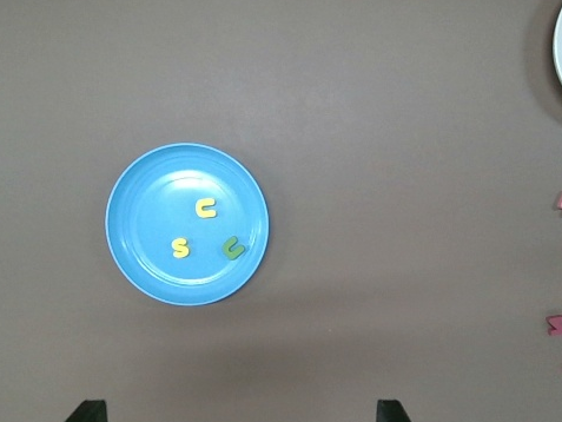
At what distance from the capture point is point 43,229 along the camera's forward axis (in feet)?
1.867

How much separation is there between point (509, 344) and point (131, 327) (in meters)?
0.494

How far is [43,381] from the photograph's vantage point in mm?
577

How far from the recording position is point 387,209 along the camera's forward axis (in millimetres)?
579

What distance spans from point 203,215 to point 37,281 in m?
0.232

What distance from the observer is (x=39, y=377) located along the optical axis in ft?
1.893

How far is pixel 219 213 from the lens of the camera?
1.865 ft

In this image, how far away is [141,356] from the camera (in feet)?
1.900

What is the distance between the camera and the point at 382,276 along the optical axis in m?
0.583

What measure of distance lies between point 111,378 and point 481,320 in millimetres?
489

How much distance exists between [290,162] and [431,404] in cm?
36.9

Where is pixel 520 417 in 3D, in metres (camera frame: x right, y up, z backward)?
(0.319, -0.276, -0.596)

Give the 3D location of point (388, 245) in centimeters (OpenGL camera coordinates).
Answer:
(13.6, -4.5, -58.2)

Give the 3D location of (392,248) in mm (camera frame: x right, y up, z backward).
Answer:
(142, -48, -582)

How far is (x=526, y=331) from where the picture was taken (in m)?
0.592

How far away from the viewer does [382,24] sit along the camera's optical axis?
569 millimetres

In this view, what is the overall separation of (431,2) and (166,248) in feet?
1.450

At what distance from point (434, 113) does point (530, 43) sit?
145 millimetres
